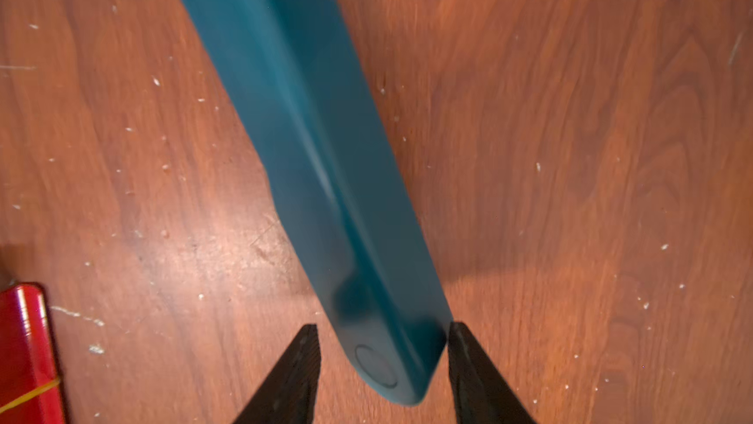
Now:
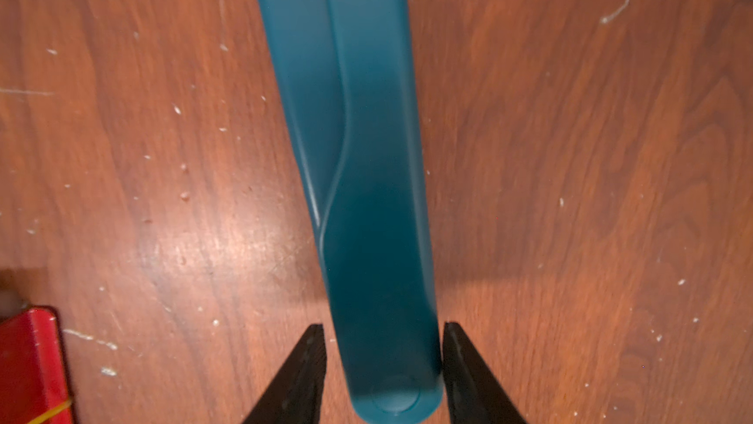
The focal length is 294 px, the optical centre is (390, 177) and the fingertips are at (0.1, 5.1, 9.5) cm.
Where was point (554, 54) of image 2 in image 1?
[521, 17]
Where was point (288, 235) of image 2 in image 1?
[269, 206]
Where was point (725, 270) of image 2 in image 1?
[707, 234]
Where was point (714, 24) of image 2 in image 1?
out of view
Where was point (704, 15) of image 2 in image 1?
out of view
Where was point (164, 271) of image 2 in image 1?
[148, 245]
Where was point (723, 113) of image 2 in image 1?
[693, 73]
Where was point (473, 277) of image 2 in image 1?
[455, 246]
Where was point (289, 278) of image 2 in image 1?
[272, 250]
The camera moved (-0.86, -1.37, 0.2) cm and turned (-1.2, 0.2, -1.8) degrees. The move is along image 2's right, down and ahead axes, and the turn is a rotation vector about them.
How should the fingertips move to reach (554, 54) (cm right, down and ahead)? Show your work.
Match in image 1: (521, 17)
Lens distortion: small, but non-square pixels can throw off triangulation
Depth ≈ 10.0 cm
Right of the camera ≈ 5.6 cm
Down from the camera ≈ -3.9 cm
From the fingertips = (right, down, depth) - fingertips = (5.6, -3.9, 10.0) - (0.1, 5.1, 9.5) = (5.5, -9.0, 0.5) cm
Would the fingertips close on that exact spot? no
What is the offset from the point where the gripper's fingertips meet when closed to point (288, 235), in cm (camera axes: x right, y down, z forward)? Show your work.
Match in image 1: (269, 206)
Lens distortion: small
With the camera's turn undone = (269, 206) rotated by (1.2, -0.2, 1.8) degrees = (267, 196)
Disparity in y = 196 - 235 = -39 px
Pixels from centre = 196 - 177 = 19 px
Depth = (focal length * move down - pixels from centre * move ahead) / disparity = (294 * (-1.37) - 19 * 0.2) / (-39) = (-402.78 - 3.8) / (-39) = -406.58 / (-39) = 10.4 cm
Right of the camera ≈ -3.6 cm
Down from the camera ≈ 1.9 cm
From the fingertips = (right, down, depth) - fingertips = (-3.6, 1.9, 10.4) - (0.1, 5.1, 9.5) = (-3.7, -3.2, 0.9) cm
Would the fingertips close on that exact spot? no
